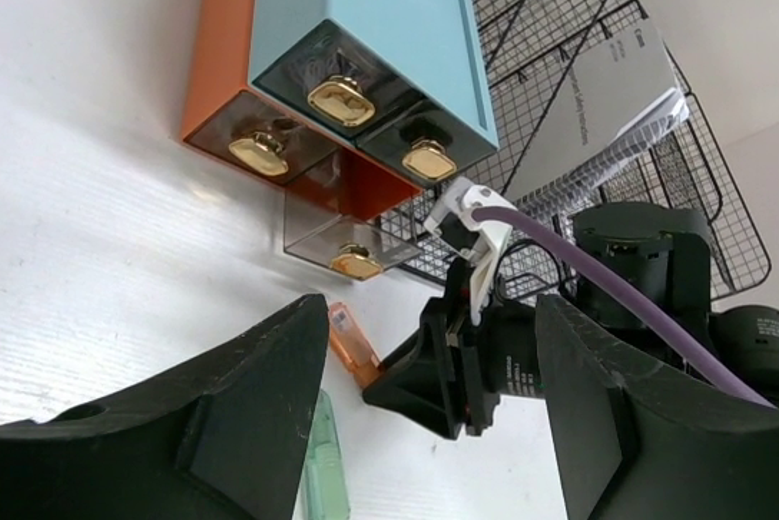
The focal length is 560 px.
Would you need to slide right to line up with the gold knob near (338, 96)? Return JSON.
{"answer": false}

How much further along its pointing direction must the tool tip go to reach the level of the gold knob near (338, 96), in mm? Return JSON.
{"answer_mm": 189}

